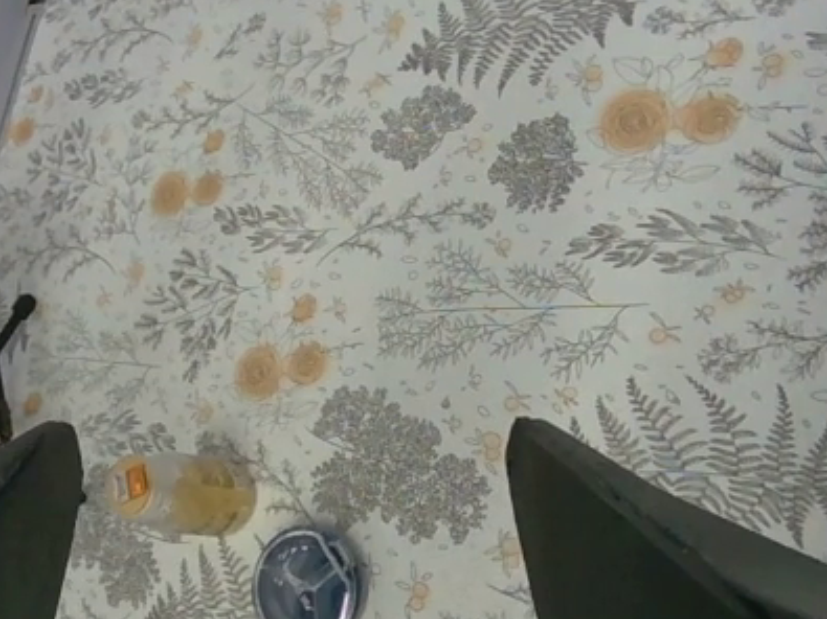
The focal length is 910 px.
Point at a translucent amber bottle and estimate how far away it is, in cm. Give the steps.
Location: (181, 492)
Edges: (183, 454), (183, 534)
Size in pixels = 534 − 454 = 80 px
True size ≈ 4.9 cm
Depth = focal length × true size / size in pixels = 910 × 4.9 / 80 = 55.7 cm
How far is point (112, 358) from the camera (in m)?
0.715
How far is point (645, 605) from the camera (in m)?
0.091
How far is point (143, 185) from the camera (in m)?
0.741
